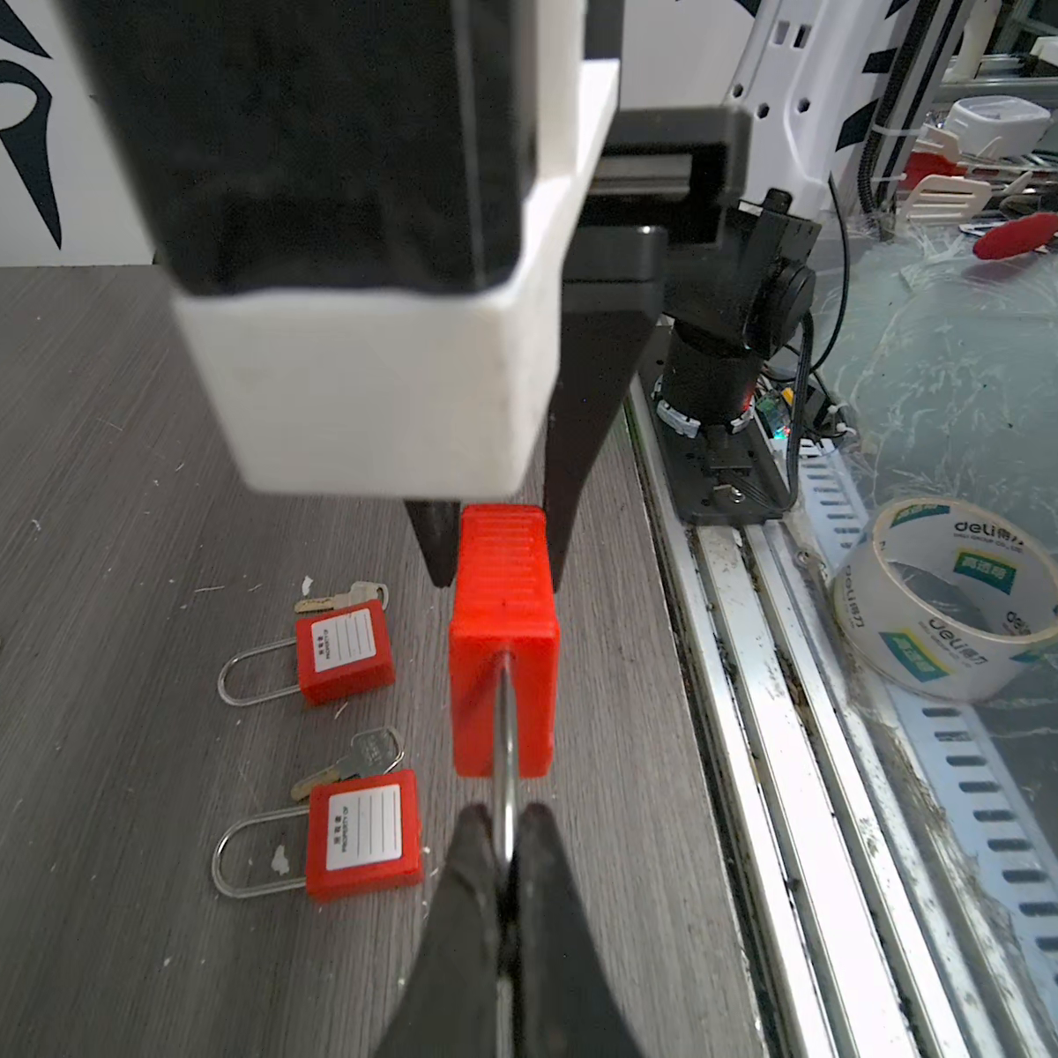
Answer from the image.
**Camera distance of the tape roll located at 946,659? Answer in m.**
0.28 metres.

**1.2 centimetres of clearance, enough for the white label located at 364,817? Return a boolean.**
False

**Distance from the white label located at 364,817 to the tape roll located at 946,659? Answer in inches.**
11 inches.

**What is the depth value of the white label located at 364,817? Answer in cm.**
25 centimetres.

